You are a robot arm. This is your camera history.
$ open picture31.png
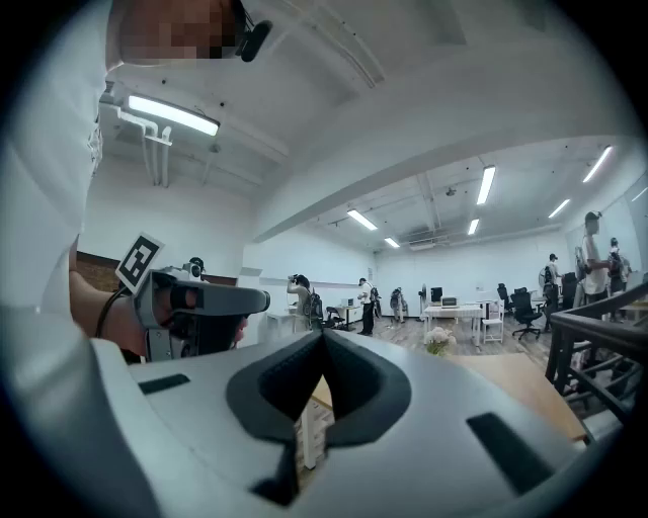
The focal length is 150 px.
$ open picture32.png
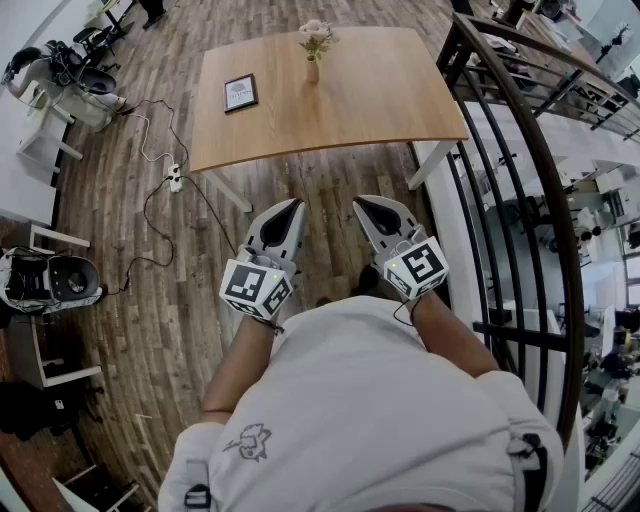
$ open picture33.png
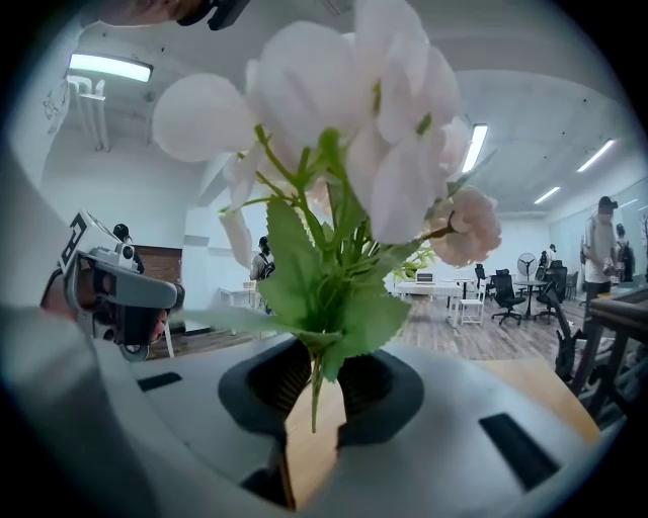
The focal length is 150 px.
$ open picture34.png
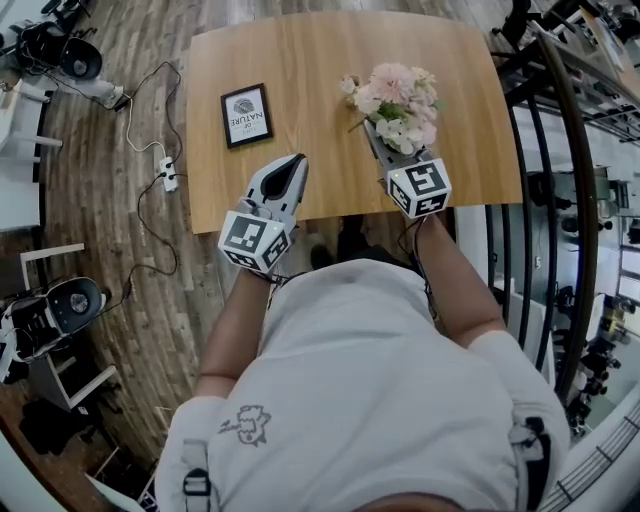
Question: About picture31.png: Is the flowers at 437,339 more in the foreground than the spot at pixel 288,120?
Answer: yep

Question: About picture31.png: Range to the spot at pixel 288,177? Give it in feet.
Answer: 7 ft

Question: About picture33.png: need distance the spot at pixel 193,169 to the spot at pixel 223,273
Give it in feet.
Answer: 6 ft

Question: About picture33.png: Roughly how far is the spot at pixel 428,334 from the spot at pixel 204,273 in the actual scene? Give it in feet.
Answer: 13 ft

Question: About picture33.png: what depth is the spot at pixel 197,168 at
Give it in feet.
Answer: 6 ft

